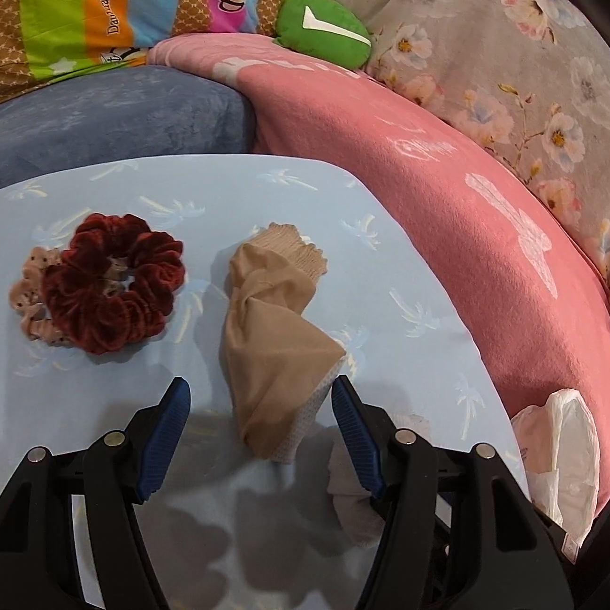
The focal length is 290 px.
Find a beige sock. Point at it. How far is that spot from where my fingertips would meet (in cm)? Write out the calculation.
Where the fingertips would meet: pixel (261, 381), depth ≈ 13.1 cm
Beige sock: pixel (283, 363), depth ≈ 10.9 cm
Ahead = object depth − fingertip depth = 10.9 − 13.1 = -2.2 cm
Right of the fingertips ≈ 0.8 cm
Down from the fingertips ≈ -1.3 cm
Distance = √(ahead² + right² + down²) = √((-2.2)² + 0.8² + (-1.3)²) = 2.7 cm
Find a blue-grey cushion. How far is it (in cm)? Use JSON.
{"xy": [147, 110], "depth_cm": 36.0}
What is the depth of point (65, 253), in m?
0.121
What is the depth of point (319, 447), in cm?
13.6
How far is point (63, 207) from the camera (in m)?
0.183
